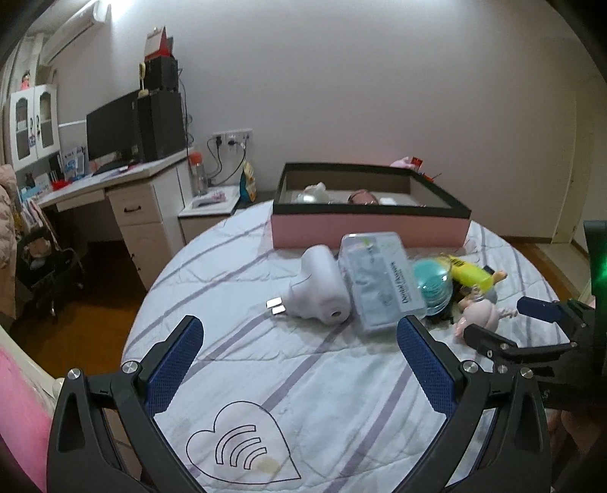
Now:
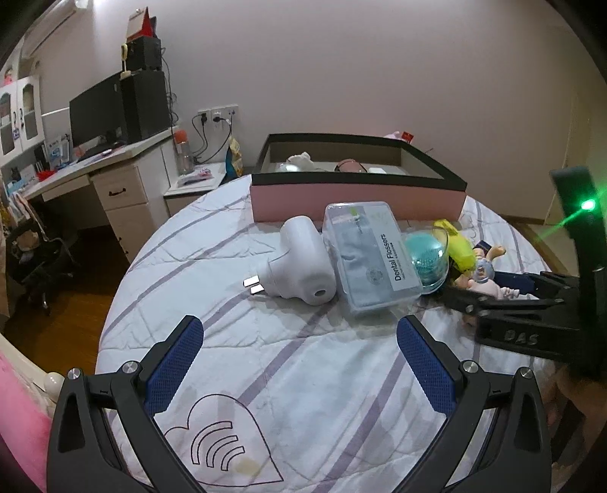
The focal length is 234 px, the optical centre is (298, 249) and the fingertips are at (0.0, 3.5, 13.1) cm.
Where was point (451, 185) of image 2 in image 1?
[456, 213]
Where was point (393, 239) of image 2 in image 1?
[402, 266]
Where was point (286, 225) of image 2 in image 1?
[306, 253]
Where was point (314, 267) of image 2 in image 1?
[331, 291]
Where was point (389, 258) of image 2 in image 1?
[398, 283]
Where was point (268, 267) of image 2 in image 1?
[290, 290]
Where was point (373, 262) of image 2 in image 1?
[383, 286]
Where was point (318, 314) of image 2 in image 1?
[334, 333]
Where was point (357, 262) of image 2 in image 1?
[370, 287]
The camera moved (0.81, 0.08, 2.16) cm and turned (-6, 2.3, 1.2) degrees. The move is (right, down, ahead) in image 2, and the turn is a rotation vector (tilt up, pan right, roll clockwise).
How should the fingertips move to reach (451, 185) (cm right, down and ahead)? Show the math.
In image 1: (456, 213)
Lens distortion: too large to triangulate
Estimated depth ≈ 24.2 cm
Right of the camera ≈ 19.5 cm
Down from the camera ≈ -8.2 cm
Offset = (right, down, depth) - fingertips = (19.5, -8.2, 24.2) - (0.0, 3.5, 13.1) = (19.5, -11.7, 11.1) cm
Between the fingers? no
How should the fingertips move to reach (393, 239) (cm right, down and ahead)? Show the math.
In image 1: (402, 266)
Lens distortion: small
Without the rotation = (402, 266) rotated by (6, -2.3, -1.2) degrees = (391, 239)
Parallax in x = 391 - 393 = -2 px, too small to triangulate
Estimated depth ≈ 16.8 cm
Right of the camera ≈ 7.3 cm
Down from the camera ≈ -0.8 cm
Offset = (right, down, depth) - fingertips = (7.3, -0.8, 16.8) - (0.0, 3.5, 13.1) = (7.3, -4.3, 3.7) cm
Between the fingers? no
